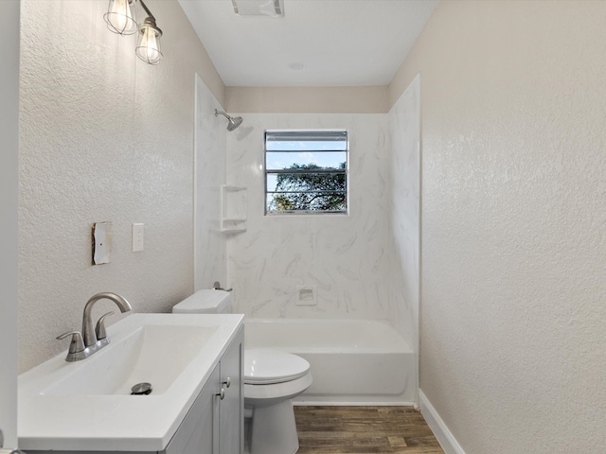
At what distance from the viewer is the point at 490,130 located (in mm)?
1352

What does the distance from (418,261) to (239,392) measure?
1384 mm

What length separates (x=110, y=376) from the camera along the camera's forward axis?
40.3 inches

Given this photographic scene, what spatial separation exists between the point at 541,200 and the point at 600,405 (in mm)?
580

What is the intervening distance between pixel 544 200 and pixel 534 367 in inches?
21.5

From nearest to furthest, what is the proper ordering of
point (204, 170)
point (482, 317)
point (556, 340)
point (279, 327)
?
point (556, 340)
point (482, 317)
point (204, 170)
point (279, 327)

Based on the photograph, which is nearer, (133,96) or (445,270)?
(133,96)

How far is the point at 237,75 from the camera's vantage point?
110 inches

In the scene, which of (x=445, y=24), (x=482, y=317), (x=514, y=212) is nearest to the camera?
(x=514, y=212)

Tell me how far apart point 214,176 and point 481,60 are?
1.87 metres

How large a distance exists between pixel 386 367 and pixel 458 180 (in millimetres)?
1340

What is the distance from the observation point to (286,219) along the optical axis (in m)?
3.04

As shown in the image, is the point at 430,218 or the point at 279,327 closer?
the point at 430,218

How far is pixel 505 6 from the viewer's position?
1.25 m

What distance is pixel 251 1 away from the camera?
1.81m

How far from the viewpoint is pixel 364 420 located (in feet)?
6.85

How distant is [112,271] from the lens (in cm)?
125

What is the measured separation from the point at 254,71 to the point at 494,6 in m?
1.85

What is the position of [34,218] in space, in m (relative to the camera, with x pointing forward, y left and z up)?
(0.90, 0.72, 0.02)

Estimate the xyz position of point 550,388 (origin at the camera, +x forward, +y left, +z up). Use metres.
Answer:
(1.03, -0.76, -0.50)

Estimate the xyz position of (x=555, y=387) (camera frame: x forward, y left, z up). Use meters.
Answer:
(1.01, -0.76, -0.48)

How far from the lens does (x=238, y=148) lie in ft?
9.99

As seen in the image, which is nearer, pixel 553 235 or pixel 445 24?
pixel 553 235
